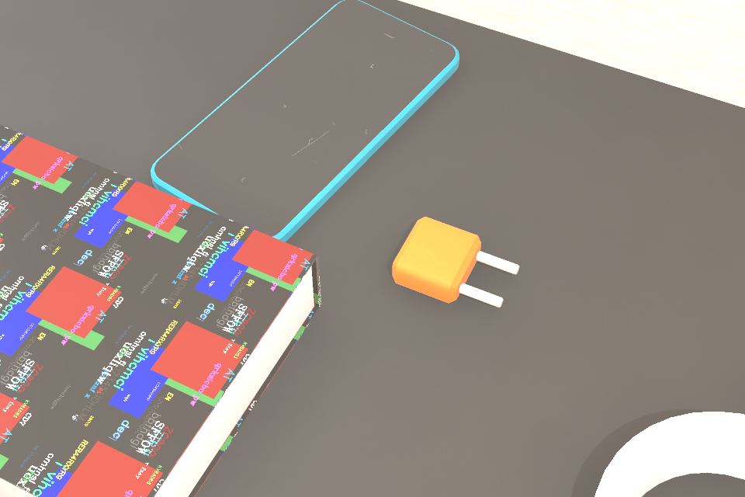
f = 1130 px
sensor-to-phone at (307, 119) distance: 538mm
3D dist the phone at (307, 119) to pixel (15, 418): 203mm
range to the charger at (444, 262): 478mm
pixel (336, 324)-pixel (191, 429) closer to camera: pixel (191, 429)
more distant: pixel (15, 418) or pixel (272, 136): pixel (272, 136)
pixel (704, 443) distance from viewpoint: 415mm
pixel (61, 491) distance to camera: 391mm
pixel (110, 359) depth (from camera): 424mm
